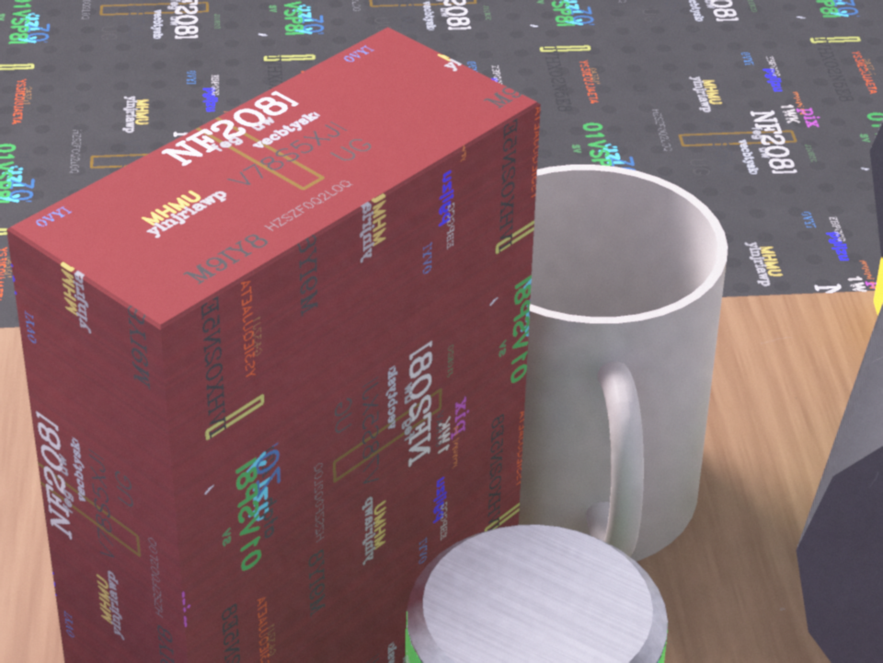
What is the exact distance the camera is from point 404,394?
61.4 cm

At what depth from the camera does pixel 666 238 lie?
0.733 m

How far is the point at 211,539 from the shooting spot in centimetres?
57.4

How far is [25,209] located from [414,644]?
6.694 ft

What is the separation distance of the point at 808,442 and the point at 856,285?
1678 millimetres

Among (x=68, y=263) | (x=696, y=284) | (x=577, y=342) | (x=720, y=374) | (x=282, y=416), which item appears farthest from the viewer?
(x=720, y=374)

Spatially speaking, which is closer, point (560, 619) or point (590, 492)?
point (560, 619)

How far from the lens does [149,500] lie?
1.850 ft

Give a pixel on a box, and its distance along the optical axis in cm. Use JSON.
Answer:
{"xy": [283, 364], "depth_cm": 56.4}

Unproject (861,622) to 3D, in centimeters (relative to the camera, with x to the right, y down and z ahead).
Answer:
(9.3, 6.4, 48.2)

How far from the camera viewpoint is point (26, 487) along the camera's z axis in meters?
0.757

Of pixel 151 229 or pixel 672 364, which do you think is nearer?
pixel 151 229

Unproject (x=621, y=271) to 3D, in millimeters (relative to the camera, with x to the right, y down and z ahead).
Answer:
(62, -21, 752)

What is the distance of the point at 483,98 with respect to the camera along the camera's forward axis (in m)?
0.601

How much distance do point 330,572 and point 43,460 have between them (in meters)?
0.090

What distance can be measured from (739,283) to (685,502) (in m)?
1.711

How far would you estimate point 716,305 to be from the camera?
691 millimetres

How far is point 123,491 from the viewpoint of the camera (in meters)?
0.572
